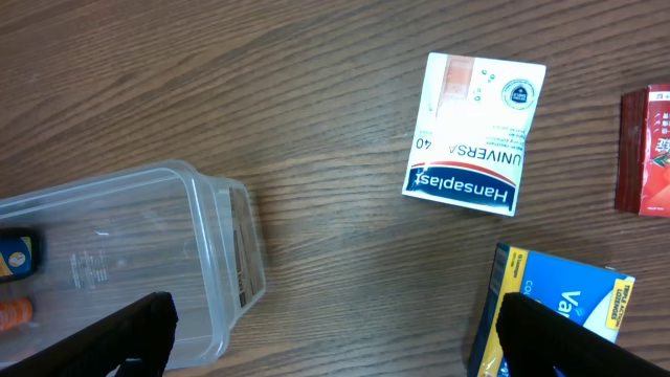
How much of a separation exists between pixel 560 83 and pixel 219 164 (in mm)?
296

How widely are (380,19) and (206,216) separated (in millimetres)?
215

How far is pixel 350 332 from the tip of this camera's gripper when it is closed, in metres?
0.22

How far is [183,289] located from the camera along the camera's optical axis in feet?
1.07

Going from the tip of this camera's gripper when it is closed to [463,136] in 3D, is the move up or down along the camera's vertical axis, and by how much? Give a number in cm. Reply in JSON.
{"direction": "up", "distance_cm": 7.0}

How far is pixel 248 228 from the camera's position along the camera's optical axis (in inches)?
11.43

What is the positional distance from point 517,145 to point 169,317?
0.23 m

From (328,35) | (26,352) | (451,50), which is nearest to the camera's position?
(451,50)

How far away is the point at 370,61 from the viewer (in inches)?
11.46

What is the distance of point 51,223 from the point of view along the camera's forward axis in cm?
35.7

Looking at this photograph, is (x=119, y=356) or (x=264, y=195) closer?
(x=119, y=356)

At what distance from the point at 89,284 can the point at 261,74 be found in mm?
277

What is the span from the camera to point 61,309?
1.167ft

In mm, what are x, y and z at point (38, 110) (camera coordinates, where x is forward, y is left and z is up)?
(362, 317, 82)

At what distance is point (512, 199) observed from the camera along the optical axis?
233 millimetres

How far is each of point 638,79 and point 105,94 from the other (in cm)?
47.0

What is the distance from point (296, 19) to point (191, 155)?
16.0 centimetres

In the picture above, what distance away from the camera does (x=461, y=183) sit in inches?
9.42

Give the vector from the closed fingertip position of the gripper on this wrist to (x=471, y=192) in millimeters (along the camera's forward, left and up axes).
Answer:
(143, -98, 31)

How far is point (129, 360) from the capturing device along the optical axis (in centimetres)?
7.8

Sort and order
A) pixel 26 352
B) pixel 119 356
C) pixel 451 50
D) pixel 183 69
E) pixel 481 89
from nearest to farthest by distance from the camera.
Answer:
pixel 119 356 < pixel 481 89 < pixel 451 50 < pixel 183 69 < pixel 26 352

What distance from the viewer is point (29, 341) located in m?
0.37

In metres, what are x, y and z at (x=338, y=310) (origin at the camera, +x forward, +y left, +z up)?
(0.298, -0.006, -0.108)

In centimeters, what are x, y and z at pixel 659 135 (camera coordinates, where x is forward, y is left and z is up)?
(22.3, -21.6, 3.4)

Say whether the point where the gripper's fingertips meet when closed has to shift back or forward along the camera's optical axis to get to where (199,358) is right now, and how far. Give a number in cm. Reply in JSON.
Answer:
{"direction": "forward", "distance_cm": 11.2}

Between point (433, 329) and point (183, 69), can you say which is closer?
point (433, 329)

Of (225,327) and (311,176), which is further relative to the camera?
(311,176)
